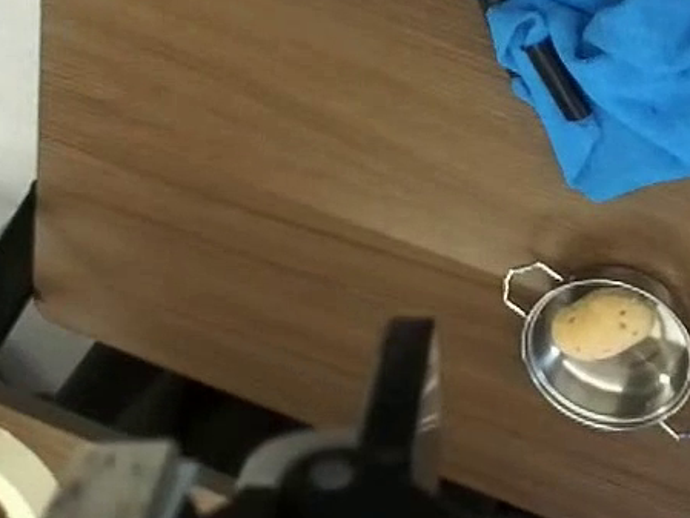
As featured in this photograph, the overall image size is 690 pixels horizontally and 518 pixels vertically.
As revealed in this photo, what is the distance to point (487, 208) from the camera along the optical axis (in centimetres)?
63.6

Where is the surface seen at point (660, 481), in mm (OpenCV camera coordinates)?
(193, 138, 676)

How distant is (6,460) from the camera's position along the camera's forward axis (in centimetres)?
68.7

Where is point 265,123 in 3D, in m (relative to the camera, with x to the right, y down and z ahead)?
(-0.045, -0.079, 0.679)

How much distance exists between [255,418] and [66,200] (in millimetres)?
189

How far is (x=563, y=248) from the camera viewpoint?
62.8 cm

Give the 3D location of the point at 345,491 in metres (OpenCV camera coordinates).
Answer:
(0.000, 0.022, 0.111)

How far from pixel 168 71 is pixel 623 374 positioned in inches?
12.62

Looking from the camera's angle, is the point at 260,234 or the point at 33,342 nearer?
the point at 260,234

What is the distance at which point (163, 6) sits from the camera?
0.673m

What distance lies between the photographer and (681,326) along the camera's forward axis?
1.961 ft

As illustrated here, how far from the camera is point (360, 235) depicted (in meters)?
0.684

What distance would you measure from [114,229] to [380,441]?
0.666 metres

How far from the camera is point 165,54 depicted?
689mm

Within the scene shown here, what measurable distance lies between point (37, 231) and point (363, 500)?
2.376 ft

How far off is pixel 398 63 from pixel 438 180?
0.070 m

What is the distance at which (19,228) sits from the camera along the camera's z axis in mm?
845

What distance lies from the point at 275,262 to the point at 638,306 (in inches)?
9.18

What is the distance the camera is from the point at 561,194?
2.010 feet
